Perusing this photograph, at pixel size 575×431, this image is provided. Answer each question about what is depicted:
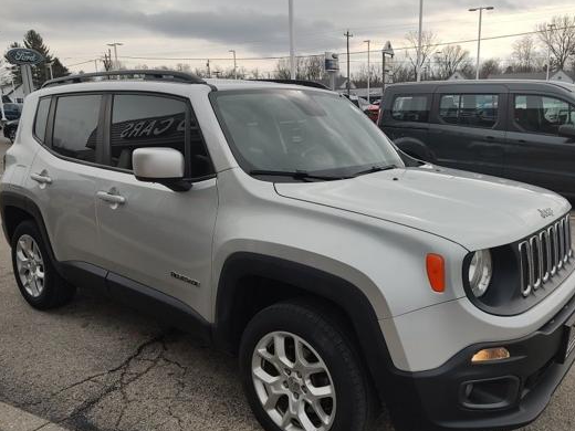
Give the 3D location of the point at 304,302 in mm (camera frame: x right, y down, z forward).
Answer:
(79, 399, 2476)

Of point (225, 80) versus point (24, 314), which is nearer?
point (225, 80)

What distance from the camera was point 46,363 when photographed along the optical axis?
3659 mm

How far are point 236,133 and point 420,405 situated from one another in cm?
168

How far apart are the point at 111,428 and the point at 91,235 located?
133 centimetres

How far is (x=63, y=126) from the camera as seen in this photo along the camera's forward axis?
4.08 meters

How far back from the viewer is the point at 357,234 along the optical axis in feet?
7.44

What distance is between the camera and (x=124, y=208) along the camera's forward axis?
333cm

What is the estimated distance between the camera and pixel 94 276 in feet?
12.3

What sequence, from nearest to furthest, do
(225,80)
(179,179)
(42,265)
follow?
(179,179) < (225,80) < (42,265)

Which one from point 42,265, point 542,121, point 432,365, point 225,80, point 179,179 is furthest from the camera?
point 542,121

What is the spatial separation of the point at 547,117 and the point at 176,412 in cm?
728

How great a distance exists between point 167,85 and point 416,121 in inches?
264

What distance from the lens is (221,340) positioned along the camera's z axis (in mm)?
2886

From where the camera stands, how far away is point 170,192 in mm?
3049

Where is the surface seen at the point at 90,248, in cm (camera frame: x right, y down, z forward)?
(-135, 22, 372)

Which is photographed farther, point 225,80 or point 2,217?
point 2,217

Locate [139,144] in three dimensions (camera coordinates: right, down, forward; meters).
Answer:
(-0.90, -0.44, 3.33)

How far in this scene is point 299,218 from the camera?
97.3 inches

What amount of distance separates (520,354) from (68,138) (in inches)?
132

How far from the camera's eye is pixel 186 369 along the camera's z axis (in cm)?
351

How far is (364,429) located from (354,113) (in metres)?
2.27

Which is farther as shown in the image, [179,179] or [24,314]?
[24,314]
